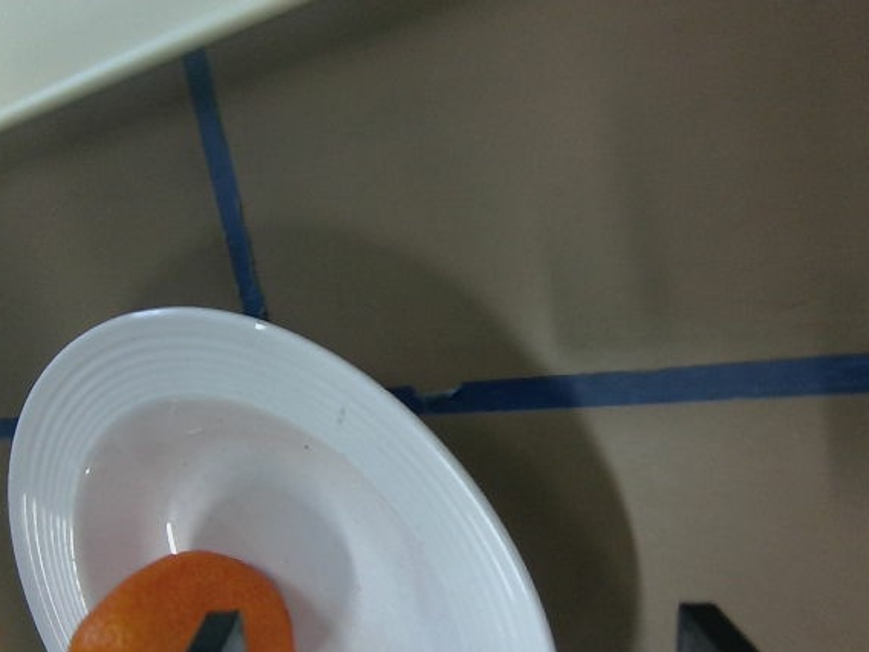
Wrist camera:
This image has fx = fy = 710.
### Does moving the orange @ <127, 649> to the image centre require increasing its x-coordinate?
yes

### Taking x to grow rightward, would the offset dx = x_centre - x_object for the orange @ <127, 649> be positive or negative?
positive

### If a hand at the photo's centre retreats from the plate @ <181, 429>, does it go left or right?
right

